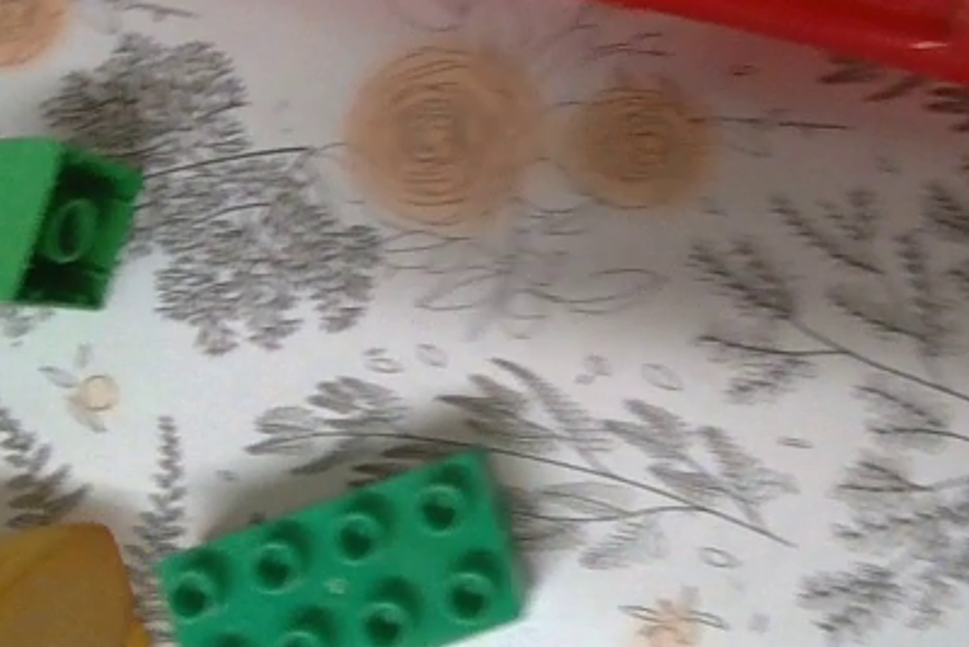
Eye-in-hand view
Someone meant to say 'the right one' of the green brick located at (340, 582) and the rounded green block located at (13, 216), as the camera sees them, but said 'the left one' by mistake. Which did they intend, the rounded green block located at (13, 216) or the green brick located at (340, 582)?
the green brick
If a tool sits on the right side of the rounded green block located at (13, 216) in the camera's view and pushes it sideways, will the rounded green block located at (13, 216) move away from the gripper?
yes
